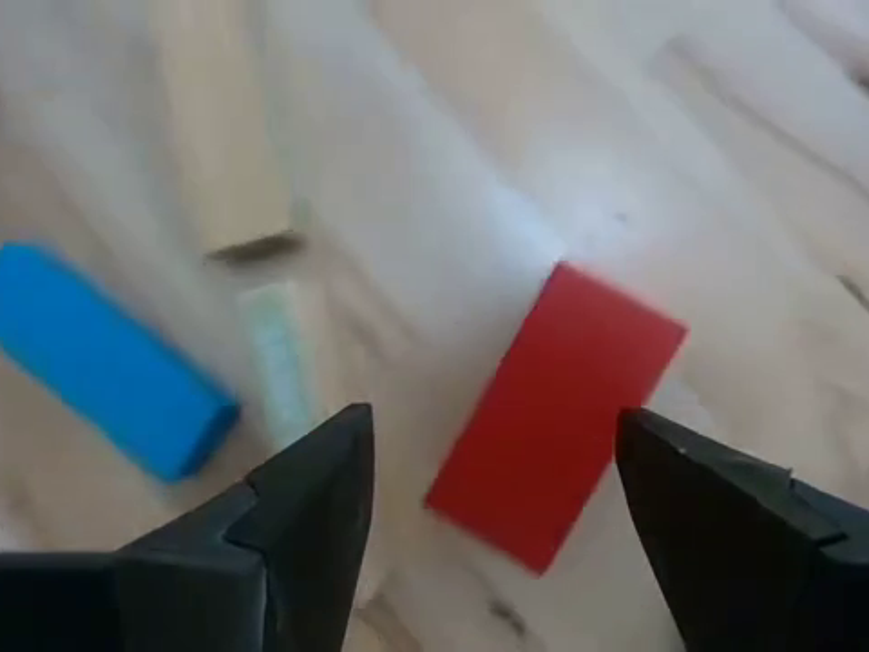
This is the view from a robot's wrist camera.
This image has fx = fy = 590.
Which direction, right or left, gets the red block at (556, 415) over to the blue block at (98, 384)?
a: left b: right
a
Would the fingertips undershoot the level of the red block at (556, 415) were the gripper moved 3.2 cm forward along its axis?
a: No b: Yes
a
